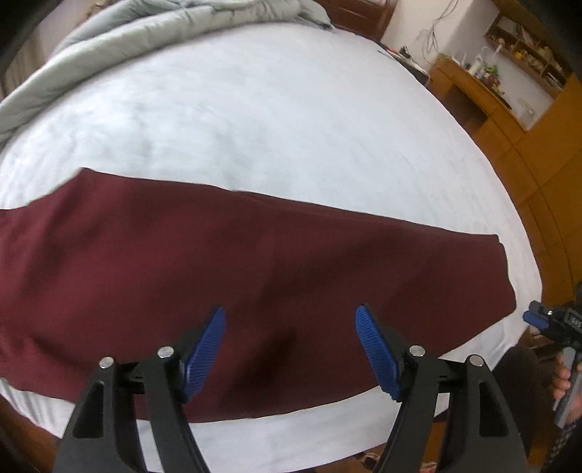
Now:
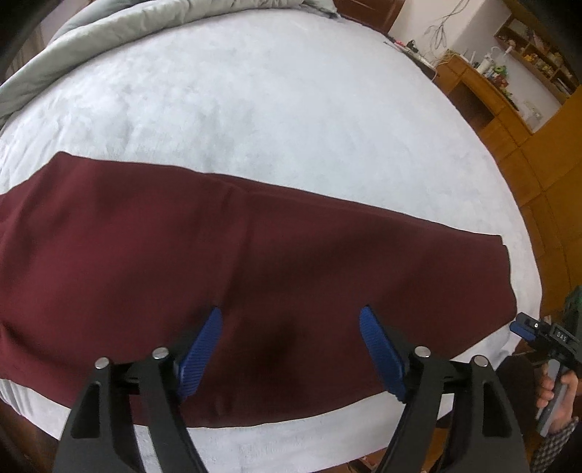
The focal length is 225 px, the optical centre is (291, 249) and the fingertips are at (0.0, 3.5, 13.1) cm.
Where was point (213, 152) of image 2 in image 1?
[234, 170]
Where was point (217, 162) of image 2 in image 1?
[239, 180]
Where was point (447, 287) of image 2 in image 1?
[450, 286]
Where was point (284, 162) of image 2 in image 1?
[299, 179]
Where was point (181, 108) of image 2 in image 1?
[197, 128]
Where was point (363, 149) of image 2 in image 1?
[367, 161]
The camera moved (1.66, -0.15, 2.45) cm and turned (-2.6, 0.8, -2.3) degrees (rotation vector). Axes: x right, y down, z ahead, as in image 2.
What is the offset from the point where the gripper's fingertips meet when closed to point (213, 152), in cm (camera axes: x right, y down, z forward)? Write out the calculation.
In image 1: (234, 170)
Lens distortion: too large to triangulate
Estimated depth ≈ 20.4 cm
Right of the camera ≈ -7.9 cm
Down from the camera ≈ -9.8 cm
Offset = (right, down, depth) − fingertips = (-7.9, -9.8, 20.4) − (0.0, 3.5, 13.1) = (-7.9, -13.3, 7.3) cm
Between the fingers? no
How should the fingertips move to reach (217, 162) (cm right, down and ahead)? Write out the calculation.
In image 1: (239, 180)
Lens distortion: too large to triangulate
Estimated depth ≈ 20.0 cm
Right of the camera ≈ -7.2 cm
Down from the camera ≈ -8.5 cm
Offset = (right, down, depth) − fingertips = (-7.2, -8.5, 20.0) − (0.0, 3.5, 13.1) = (-7.2, -12.0, 6.9) cm
Between the fingers? no
